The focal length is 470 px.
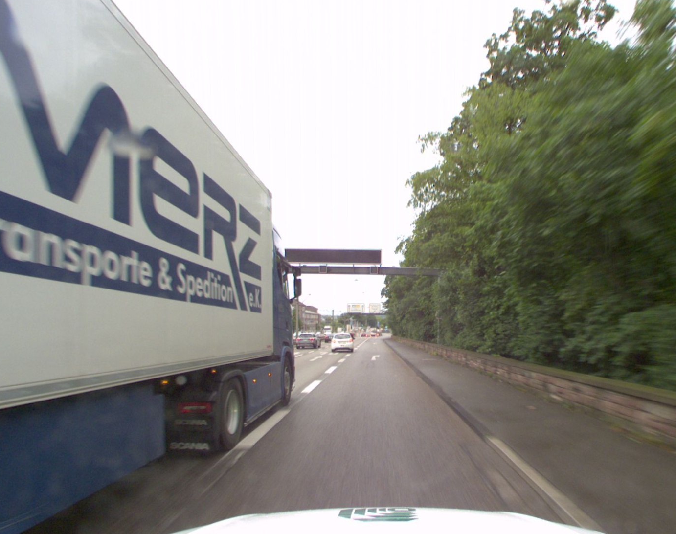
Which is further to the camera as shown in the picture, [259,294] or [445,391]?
[445,391]

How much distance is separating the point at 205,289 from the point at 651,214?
5.84m

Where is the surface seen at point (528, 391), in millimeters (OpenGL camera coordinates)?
(4358, -2815, -10286)

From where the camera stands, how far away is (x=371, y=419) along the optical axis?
7.96 metres

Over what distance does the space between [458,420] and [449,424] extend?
48cm

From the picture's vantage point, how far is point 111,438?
3669 millimetres

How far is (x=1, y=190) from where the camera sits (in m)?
2.69

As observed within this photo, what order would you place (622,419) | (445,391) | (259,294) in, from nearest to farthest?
(622,419) < (259,294) < (445,391)

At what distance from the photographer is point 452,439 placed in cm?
633

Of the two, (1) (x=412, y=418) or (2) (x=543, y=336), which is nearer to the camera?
(1) (x=412, y=418)

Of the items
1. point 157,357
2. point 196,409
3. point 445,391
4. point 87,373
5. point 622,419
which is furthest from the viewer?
point 445,391

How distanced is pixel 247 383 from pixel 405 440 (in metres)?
2.48

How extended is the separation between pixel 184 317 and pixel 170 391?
0.78 metres

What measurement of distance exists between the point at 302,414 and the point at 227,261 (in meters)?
3.61

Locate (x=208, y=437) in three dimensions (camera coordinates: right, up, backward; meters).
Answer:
(-1.55, -2.03, -5.61)

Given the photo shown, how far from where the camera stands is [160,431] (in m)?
5.01

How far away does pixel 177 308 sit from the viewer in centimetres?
476

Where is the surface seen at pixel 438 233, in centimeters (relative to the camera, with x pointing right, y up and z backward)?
(405, 127, -1913)

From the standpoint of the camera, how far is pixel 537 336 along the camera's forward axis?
11871 mm

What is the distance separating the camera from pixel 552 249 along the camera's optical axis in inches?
489

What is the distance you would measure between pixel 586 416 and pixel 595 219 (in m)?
3.70

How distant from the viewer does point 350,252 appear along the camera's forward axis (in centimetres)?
3191
